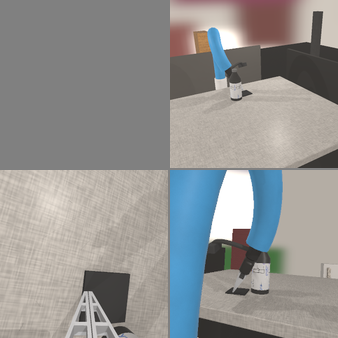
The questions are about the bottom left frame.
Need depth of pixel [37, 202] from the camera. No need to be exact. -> about 0.13 metres
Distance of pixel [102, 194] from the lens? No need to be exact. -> about 0.16 metres
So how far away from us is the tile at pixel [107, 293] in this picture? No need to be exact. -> about 0.16 metres
